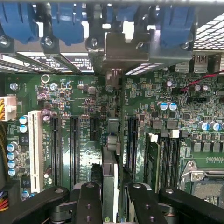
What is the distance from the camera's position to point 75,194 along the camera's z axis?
10.0 centimetres

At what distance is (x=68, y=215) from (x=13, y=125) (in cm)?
13.5

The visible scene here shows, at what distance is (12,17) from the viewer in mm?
65

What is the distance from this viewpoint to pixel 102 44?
0.083 meters

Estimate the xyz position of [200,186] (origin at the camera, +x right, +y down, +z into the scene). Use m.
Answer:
(0.100, 0.084, 0.210)

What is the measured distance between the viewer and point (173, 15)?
0.066m

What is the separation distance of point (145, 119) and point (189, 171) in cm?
7.8

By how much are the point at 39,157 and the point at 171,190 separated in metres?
0.137

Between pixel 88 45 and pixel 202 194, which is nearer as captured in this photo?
pixel 88 45

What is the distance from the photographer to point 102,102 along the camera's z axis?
0.638 feet

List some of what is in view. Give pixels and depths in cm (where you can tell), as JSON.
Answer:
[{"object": "blue latches", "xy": [17, 21], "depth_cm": 6.6}, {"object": "green motherboard", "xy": [92, 97], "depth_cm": 19.3}, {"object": "gpu", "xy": [110, 180]}, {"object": "memory stick", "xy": [153, 158], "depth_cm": 18.4}, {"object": "CPU socket", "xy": [214, 187], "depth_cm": 21.1}]

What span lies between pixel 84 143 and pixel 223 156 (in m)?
0.156

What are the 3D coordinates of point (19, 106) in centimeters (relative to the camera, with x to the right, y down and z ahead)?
(-9.7, -0.6, 18.8)

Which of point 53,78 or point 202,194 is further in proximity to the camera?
point 202,194

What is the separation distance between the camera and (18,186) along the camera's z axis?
7.57 inches

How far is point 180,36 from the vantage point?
75 millimetres

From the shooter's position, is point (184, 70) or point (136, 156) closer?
point (184, 70)

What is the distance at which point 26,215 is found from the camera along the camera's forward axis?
0.075 metres
